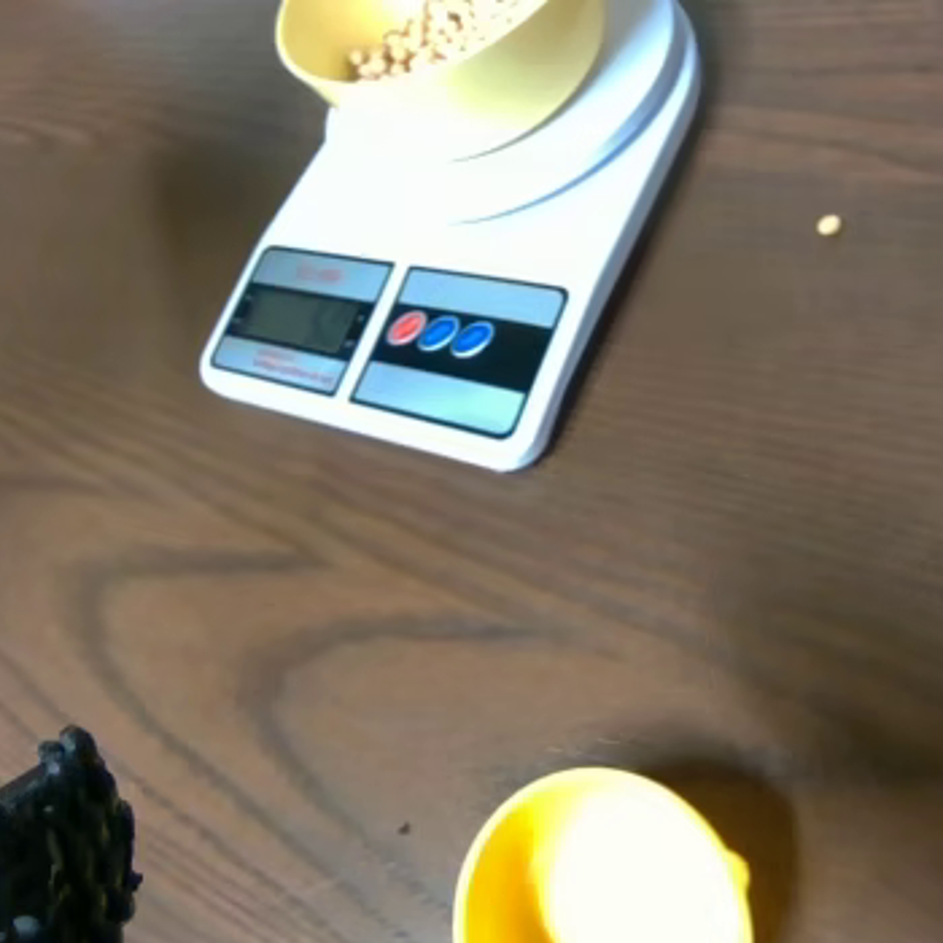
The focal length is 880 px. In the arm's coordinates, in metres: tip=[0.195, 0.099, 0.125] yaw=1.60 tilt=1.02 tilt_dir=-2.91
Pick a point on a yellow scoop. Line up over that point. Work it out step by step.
Yellow scoop: pixel (602, 885)
Spot straight below the gripper: (695, 917)
Offset right in the picture: about -0.022 m
Offset up in the picture: about 0.009 m
Picture right, in the arm's axes = (cos(yaw), sin(yaw)) = (cos(1.60), sin(1.60)) = (-0.029, 1.000)
Picture up, in the arm's axes = (-sin(yaw), cos(yaw)) = (-1.000, -0.029)
Move = offset right * picture right + offset up * picture up = -0.022 * (-0.029, 1.000) + 0.009 * (-1.000, -0.029) = (-0.008, -0.022) m
Target = tip + move = (0.195, 0.099) + (-0.008, -0.022) = (0.187, 0.077) m
Length of the move = sqrt((-0.008)^2 + (-0.022)^2) = 0.023 m
Lined up to begin with (within 0.02 m)? 0.023 >= 0.02, so no
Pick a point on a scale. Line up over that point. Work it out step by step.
Scale: pixel (405, 327)
Spot straight below the gripper: (695, 917)
Offset right in the picture: about -0.081 m
Offset up in the picture: about 0.187 m
Picture right, in the arm's axes = (cos(yaw), sin(yaw)) = (cos(1.60), sin(1.60)) = (-0.029, 1.000)
Picture up, in the arm's axes = (-sin(yaw), cos(yaw)) = (-1.000, -0.029)
Move = offset right * picture right + offset up * picture up = -0.081 * (-0.029, 1.000) + 0.187 * (-1.000, -0.029) = (-0.185, -0.086) m
Target = tip + move = (0.195, 0.099) + (-0.185, -0.086) = (0.010, 0.013) m
Length of the move = sqrt((-0.185)^2 + (-0.086)^2) = 0.204 m
Lined up to begin with (within 0.02 m)? 0.204 >= 0.02, so no
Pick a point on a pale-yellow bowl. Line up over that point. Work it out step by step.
Pale-yellow bowl: pixel (464, 106)
Spot straight below the gripper: (695, 917)
Offset right in the picture: about -0.041 m
Offset up in the picture: about 0.228 m
Picture right, in the arm's axes = (cos(yaw), sin(yaw)) = (cos(1.60), sin(1.60)) = (-0.029, 1.000)
Picture up, in the arm's axes = (-sin(yaw), cos(yaw)) = (-1.000, -0.029)
Move = offset right * picture right + offset up * picture up = -0.041 * (-0.029, 1.000) + 0.228 * (-1.000, -0.029) = (-0.227, -0.048) m
Target = tip + move = (0.195, 0.099) + (-0.227, -0.048) = (-0.032, 0.051) m
Length of the move = sqrt((-0.227)^2 + (-0.048)^2) = 0.232 m
Lined up to begin with (within 0.02 m)? 0.232 >= 0.02, so no
